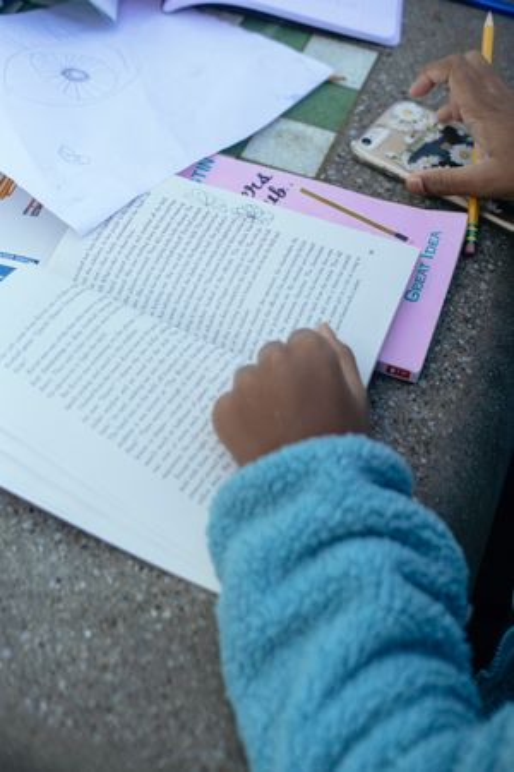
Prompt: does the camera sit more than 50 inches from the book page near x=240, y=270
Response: No.

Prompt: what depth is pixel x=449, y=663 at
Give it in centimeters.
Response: 59.7 centimeters.

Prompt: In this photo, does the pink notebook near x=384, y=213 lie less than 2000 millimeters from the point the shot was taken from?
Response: Yes.

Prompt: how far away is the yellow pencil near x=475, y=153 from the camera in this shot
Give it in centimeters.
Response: 79.5 centimeters.

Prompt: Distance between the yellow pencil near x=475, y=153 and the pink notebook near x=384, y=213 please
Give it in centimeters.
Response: 7.8 centimeters.

